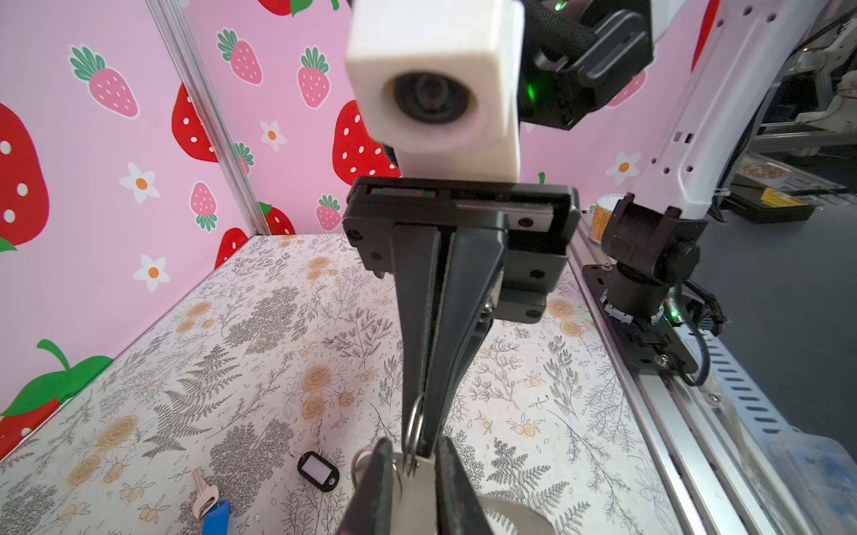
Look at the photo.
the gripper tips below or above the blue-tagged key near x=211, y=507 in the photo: Above.
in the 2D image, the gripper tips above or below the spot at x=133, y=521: Above.
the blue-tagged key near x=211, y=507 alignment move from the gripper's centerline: 19.4 centimeters left; 22.2 centimeters down.
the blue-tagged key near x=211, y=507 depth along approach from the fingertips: 10.6 centimeters.
